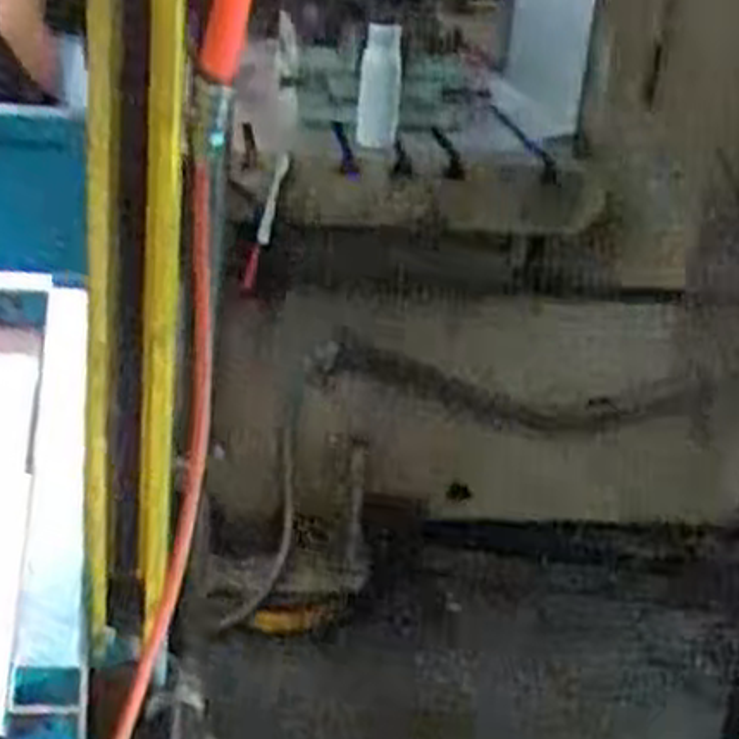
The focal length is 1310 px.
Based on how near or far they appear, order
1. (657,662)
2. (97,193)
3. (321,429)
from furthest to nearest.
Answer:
(657,662)
(321,429)
(97,193)

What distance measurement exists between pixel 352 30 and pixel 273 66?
0.289m

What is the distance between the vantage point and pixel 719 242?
8.635 feet

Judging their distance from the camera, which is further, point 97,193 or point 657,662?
point 657,662

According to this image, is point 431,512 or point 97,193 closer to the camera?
point 97,193

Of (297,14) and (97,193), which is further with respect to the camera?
(297,14)

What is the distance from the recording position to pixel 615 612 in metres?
2.837

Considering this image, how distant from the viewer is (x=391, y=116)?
243.9cm

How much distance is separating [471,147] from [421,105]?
0.145 m

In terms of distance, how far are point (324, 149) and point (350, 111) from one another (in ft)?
0.381

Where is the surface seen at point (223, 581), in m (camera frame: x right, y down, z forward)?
(-0.294, 0.426, 2.627)

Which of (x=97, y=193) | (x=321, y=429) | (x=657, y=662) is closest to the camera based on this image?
(x=97, y=193)

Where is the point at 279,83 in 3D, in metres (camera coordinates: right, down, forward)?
(-0.182, -0.579, 2.673)

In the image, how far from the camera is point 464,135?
8.552 feet

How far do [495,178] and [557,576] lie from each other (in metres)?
0.868

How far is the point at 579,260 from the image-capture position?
2.681 meters

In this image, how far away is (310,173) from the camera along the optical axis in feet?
8.266

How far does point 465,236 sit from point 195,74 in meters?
1.974

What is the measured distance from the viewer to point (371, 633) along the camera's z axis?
8.839ft

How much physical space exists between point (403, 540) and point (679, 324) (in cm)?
73.3

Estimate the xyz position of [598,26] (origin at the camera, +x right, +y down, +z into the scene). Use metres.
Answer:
(0.479, -0.717, 2.778)

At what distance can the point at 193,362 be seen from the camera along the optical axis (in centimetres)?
83.6

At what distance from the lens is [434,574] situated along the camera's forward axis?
278.6 centimetres
